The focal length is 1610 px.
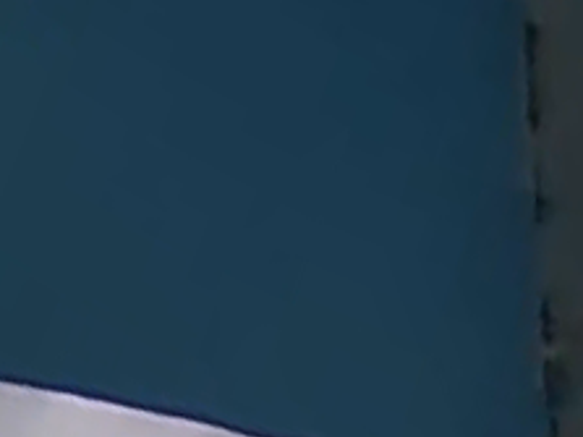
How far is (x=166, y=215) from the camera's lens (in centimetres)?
151.5

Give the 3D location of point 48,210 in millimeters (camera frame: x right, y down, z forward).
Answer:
(-230, -8, 1517)

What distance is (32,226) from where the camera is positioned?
1531 mm

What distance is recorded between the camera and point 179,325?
164.0 cm

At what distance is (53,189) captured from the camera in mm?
1495

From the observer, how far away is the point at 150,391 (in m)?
1.697

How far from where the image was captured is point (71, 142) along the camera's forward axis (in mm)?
1435

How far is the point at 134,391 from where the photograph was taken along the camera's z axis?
1.697 metres

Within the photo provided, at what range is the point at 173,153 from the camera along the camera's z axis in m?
1.436

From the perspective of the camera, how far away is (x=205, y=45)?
4.267 ft
